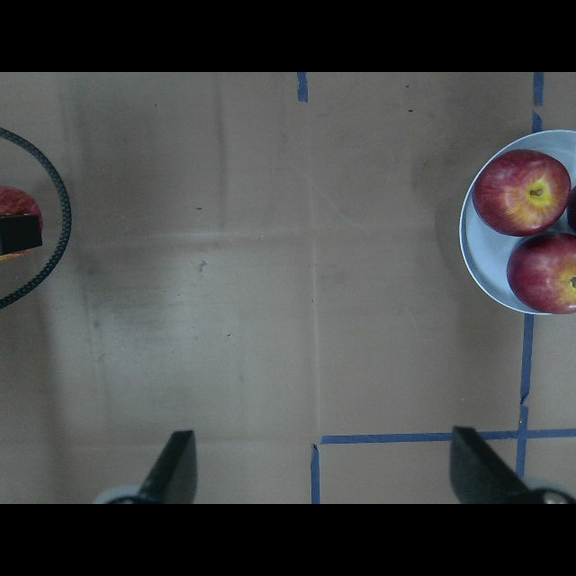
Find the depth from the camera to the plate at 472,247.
42.9cm
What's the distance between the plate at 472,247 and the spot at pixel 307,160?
19.2cm
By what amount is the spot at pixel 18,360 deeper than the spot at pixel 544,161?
11.6cm
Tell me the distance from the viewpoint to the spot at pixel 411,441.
48.1cm
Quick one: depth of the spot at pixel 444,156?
42.7cm
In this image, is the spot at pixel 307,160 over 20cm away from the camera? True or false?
true
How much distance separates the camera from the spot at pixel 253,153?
43.2cm
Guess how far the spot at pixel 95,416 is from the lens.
48.4cm
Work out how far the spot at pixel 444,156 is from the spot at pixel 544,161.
9.5cm
